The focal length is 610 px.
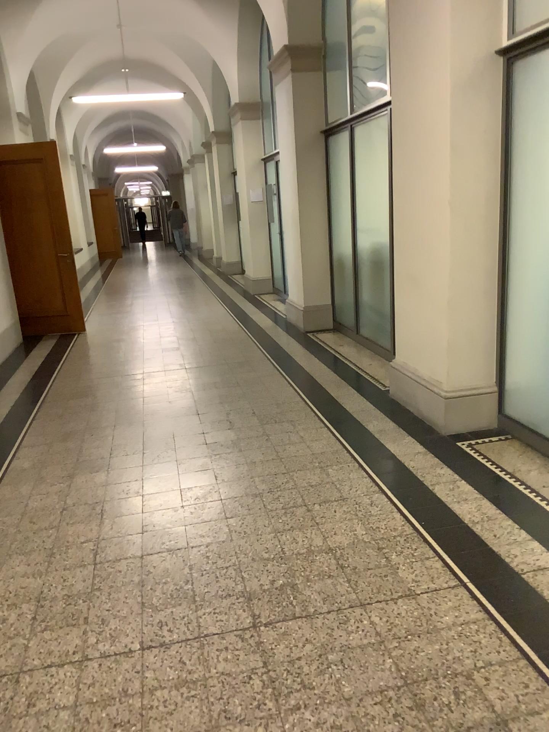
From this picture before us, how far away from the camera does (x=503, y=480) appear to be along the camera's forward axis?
312 centimetres

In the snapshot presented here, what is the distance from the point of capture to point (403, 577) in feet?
7.87

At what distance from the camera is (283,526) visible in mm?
2838

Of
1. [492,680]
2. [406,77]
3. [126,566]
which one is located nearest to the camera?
[492,680]

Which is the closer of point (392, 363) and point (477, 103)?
point (477, 103)

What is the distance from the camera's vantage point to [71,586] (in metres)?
2.49

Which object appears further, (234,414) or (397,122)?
(234,414)

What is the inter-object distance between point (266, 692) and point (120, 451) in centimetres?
224

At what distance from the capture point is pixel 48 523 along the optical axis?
302cm

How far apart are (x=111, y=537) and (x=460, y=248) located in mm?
2470

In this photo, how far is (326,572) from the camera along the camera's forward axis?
2467 mm

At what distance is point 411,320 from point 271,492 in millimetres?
1707

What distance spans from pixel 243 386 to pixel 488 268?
2169 mm

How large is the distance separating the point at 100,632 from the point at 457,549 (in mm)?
1453

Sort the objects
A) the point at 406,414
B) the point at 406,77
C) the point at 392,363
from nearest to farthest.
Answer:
the point at 406,77 < the point at 406,414 < the point at 392,363

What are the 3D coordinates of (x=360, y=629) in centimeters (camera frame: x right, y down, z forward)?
(30, 93, 212)

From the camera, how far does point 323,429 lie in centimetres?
401

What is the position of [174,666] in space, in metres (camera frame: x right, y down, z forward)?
(-0.34, 1.00, 2.02)

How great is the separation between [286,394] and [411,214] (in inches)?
64.5

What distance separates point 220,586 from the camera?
2422 millimetres

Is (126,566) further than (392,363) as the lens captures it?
No

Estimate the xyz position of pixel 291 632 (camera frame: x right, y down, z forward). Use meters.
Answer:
(0.06, 0.94, 2.13)

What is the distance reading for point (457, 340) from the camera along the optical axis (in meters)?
3.69
